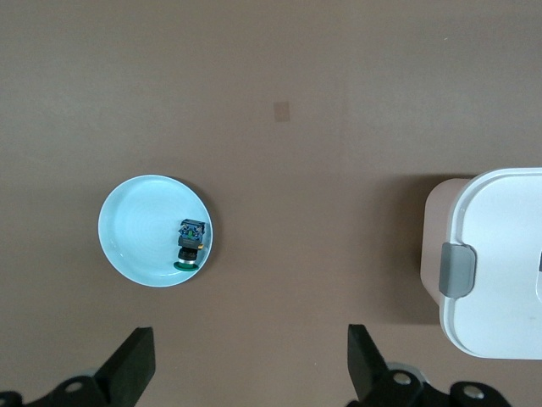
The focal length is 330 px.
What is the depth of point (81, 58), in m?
0.499
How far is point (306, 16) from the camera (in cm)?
48.2
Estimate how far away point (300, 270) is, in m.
0.550
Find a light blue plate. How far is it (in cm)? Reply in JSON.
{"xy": [144, 212], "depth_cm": 53.7}
